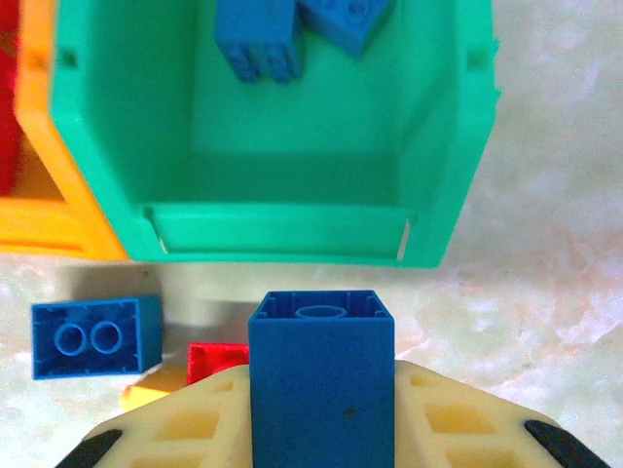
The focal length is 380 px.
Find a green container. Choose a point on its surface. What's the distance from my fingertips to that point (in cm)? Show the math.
Where the fingertips would meet: at (321, 383), depth ≈ 9.3 cm
Green container: at (345, 165), depth ≈ 17.6 cm
Forward = object depth − fingertip depth = 17.6 − 9.3 = 8.3 cm
Right of the fingertips ≈ 1.3 cm
Down from the fingertips ≈ -6.9 cm
Straight-line distance = √(forward² + right² + down²) = √(8.3² + 1.3² + (-6.9)²) = 10.9 cm
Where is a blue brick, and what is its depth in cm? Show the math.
Location: (258, 33)
Edge pixels: (216, 41), (302, 41)
Apparent size = 302 − 216 = 86 px
Actual size ≈ 3.7 cm
Depth = focal length × actual size / apparent size = 380 × 3.7 / 86 = 16.3 cm
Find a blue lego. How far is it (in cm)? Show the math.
Location: (321, 345)
Edge pixels: (251, 380), (393, 378)
Apparent size = √((393 − 251)² + (380 − 378)²) = 142 px
Actual size ≈ 2.9 cm
Depth = focal length × actual size / apparent size = 380 × 2.9 / 142 = 7.8 cm
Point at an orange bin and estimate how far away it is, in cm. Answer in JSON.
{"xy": [51, 214], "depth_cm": 13.8}
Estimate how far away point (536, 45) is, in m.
0.177
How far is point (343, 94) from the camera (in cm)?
17.8
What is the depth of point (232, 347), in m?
0.153
